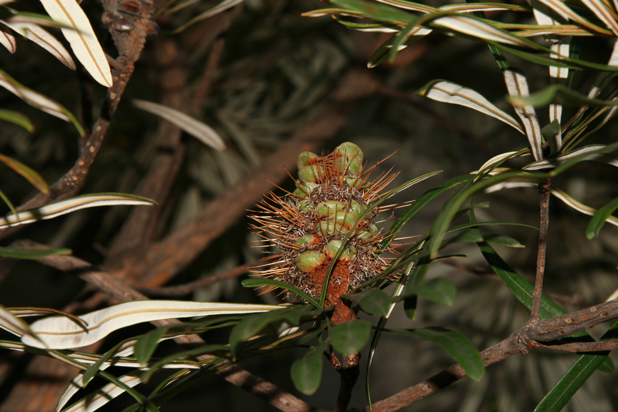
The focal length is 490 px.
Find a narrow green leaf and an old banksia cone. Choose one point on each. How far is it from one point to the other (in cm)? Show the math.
Narrow green leaf: pixel (379, 332), depth ≈ 23.1 cm
Old banksia cone: pixel (325, 225), depth ≈ 23.0 cm
Difference in the image plane ≈ 5.7 cm
Depth difference = 23.1 - 23.0 = 0.1 cm
Straight-line distance = √(difference in the image plane² + depth difference²) = √(5.7² + 0.1²) = 5.7 cm
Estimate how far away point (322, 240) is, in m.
0.230
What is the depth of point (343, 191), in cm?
23.4
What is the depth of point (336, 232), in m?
0.229
